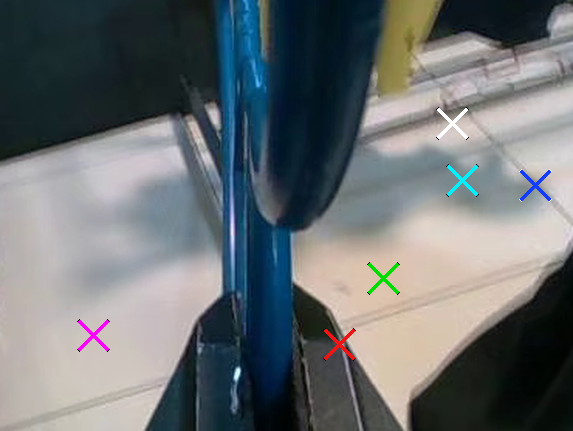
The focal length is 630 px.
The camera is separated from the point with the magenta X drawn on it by 92.3 cm.
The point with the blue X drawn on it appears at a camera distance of 107.6 cm.
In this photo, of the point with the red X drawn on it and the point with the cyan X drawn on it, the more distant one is the point with the cyan X drawn on it.
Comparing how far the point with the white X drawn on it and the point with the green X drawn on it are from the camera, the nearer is the point with the green X drawn on it.
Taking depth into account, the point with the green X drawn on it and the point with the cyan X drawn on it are 24.6 cm apart.
